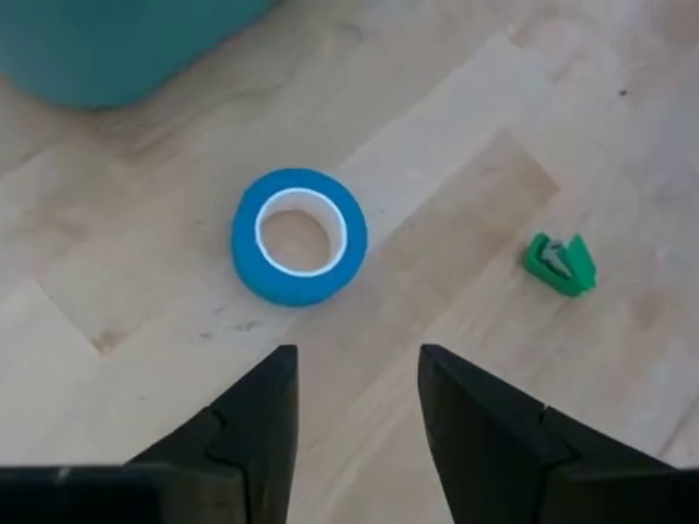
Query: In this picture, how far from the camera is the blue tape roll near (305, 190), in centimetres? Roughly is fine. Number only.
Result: 23
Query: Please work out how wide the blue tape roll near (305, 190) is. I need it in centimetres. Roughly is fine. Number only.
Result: 6
